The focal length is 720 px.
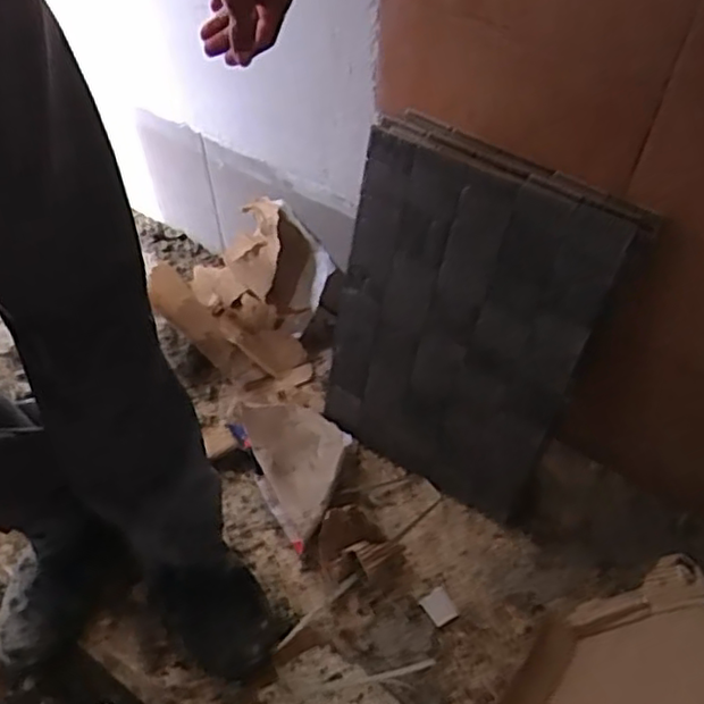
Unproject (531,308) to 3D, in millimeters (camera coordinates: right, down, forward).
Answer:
(193, -47, 777)

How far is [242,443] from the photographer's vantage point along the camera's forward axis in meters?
1.016

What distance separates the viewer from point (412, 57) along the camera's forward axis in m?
0.747

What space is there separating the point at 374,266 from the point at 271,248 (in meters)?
0.242

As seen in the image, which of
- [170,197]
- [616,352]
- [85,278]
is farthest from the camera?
[170,197]

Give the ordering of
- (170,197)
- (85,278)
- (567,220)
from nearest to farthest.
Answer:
(85,278) → (567,220) → (170,197)

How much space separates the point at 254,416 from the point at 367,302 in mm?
257

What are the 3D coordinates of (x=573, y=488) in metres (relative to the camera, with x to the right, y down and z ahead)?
(0.312, 0.192, 1.018)

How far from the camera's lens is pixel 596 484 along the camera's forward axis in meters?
1.009

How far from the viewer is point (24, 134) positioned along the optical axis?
0.537 meters

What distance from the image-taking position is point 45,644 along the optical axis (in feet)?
2.706

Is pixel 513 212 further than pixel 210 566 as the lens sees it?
No

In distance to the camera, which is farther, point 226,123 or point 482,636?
point 226,123

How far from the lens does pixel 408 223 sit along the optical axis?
2.718ft

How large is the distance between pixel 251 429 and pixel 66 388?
34.6 cm

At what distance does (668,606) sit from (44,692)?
70.7cm

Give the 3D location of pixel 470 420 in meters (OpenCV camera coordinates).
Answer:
(0.147, 0.085, 0.901)

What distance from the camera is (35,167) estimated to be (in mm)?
550

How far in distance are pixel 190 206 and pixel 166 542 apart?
0.580m

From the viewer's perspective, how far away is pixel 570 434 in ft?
3.501

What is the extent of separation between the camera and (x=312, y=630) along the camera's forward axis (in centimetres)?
88.6

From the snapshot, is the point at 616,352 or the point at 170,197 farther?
the point at 170,197

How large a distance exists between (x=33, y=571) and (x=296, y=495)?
0.333 meters
